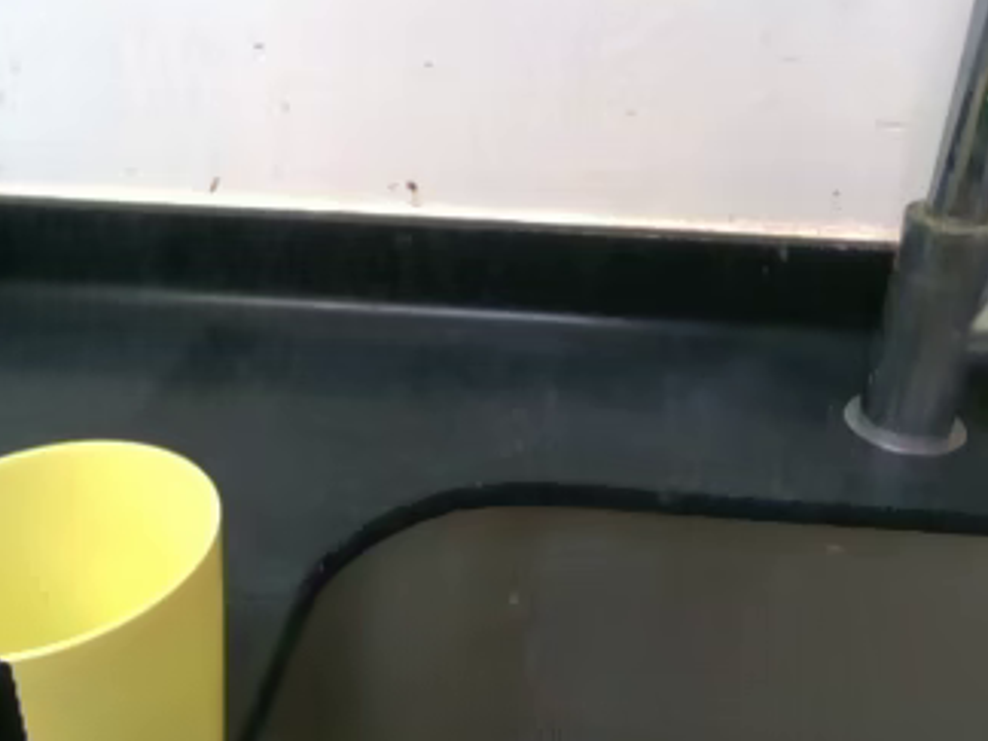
The faucet seen at (968, 187) sits on which side of the fingers, left or right?
right
How far is the faucet seen at (968, 187) beyond where the jaws currently end, along the gripper axis (cm)? Digits only.
29.1
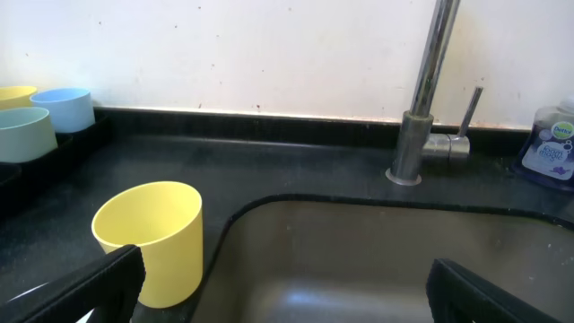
The faucet seen at (430, 90) sits on which side of the fingers, left or right?
right
How far is the faucet seen at (430, 90) beyond where the jaws currently end, along the gripper axis (cm)? Digits only.
29.2
